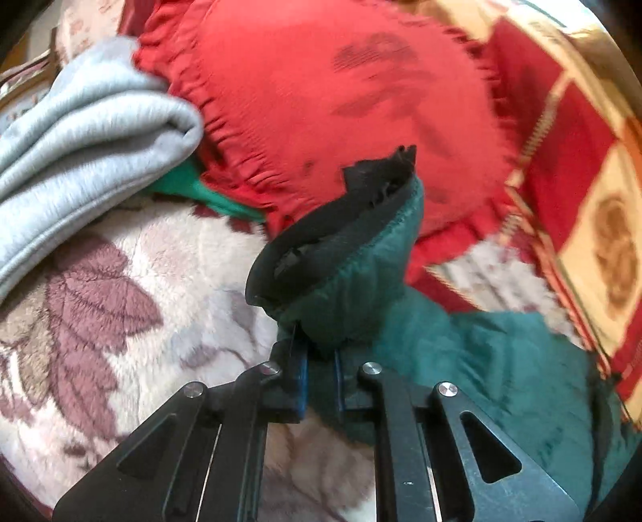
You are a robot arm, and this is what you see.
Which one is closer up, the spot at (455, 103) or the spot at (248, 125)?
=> spot at (248, 125)
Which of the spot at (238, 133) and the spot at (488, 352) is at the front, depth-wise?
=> spot at (238, 133)
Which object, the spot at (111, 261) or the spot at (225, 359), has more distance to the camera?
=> spot at (225, 359)
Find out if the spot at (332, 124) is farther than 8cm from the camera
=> yep
